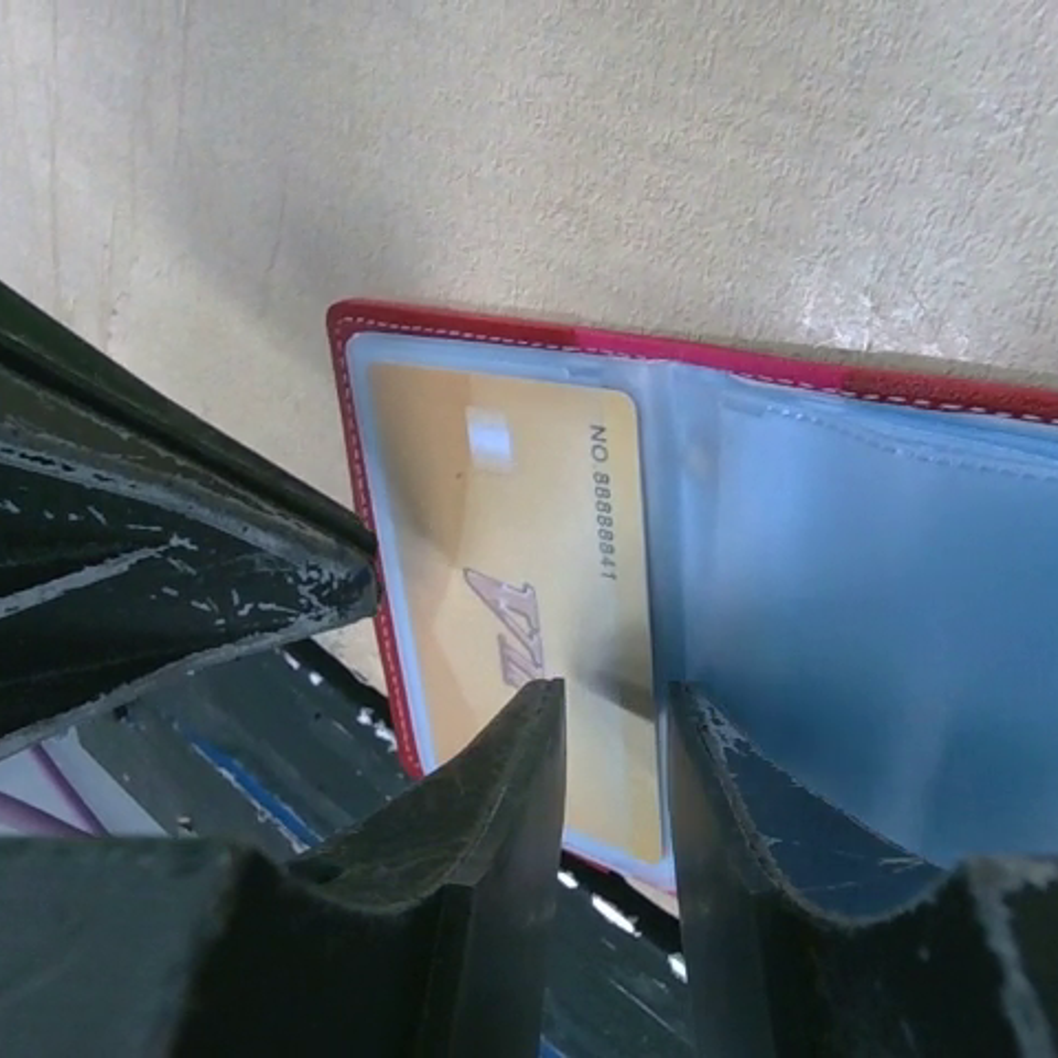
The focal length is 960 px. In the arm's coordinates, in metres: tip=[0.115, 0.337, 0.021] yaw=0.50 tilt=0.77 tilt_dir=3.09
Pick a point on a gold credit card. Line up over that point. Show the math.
Gold credit card: pixel (512, 534)
Going straight down, the gripper lands at: (637, 693)
Gap right in the image: about -0.025 m
Gap up in the image: about 0.021 m
Image right, in the arm's axes = (cos(yaw), sin(yaw)) = (cos(0.50), sin(0.50)) = (0.878, 0.479)
Image up, in the arm's axes = (-sin(yaw), cos(yaw)) = (-0.479, 0.878)
Move = gap right * image right + gap up * image up = -0.025 * (0.878, 0.479) + 0.021 * (-0.479, 0.878) = (-0.032, 0.006) m
New position = tip + move = (0.115, 0.337) + (-0.032, 0.006) = (0.083, 0.343) m
Length of the move = sqrt((-0.032)^2 + 0.006^2) = 0.033 m
Lined up to begin with (within 0.02 m)? 0.033 >= 0.02, so no
